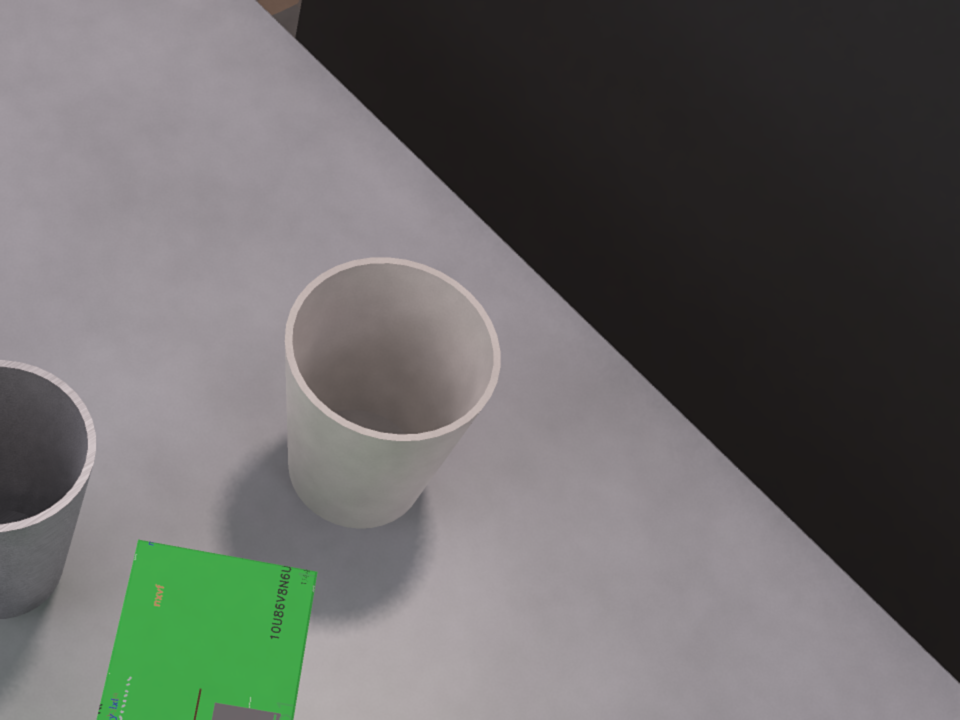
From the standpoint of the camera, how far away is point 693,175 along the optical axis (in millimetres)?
952

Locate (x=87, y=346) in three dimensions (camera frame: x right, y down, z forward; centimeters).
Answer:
(-18.0, -0.6, 78.1)

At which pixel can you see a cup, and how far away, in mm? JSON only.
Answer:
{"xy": [382, 379], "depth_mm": 771}

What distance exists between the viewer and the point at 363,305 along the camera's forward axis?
0.732 m

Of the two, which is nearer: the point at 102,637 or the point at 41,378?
the point at 41,378

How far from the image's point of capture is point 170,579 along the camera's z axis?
0.545 meters

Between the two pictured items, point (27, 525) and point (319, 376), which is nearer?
point (27, 525)

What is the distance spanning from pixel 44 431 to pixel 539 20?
1.408 ft

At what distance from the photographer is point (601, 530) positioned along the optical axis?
0.785 metres

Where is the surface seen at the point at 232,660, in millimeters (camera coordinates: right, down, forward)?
(-78, 94, 535)

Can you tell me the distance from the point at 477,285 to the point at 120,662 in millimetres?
362

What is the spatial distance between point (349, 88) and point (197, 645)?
683 mm

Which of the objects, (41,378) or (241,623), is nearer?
(241,623)

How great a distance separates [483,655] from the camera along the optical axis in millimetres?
739

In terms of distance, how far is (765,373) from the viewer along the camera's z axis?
39.18 inches

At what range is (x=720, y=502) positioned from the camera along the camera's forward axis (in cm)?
80.7

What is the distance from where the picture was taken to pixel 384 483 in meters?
0.711

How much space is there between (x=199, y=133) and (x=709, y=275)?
309 millimetres
